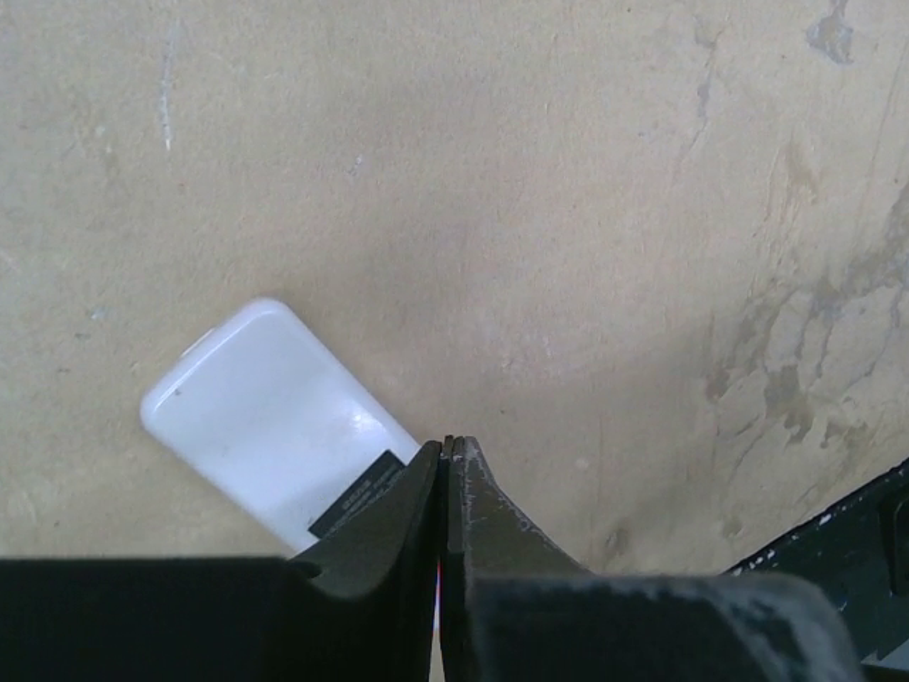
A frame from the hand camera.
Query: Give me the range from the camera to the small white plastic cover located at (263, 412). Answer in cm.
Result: Roughly 18.6 cm from the viewpoint.
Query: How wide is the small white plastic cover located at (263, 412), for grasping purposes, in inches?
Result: Looks like 2.6 in.
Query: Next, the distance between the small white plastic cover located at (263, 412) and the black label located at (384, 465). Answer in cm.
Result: 4.4 cm or so.
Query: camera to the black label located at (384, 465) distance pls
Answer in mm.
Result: Somewhere near 206 mm.
